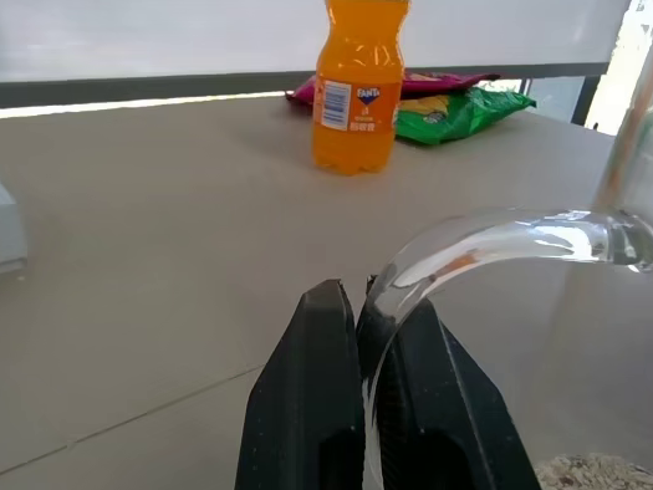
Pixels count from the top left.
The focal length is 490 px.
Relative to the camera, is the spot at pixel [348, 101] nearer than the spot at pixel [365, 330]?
No
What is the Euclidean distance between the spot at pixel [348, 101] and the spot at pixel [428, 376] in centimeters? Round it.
~30 cm
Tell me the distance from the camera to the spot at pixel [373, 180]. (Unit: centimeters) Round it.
~36 cm
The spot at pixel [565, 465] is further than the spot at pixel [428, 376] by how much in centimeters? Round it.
~8 cm
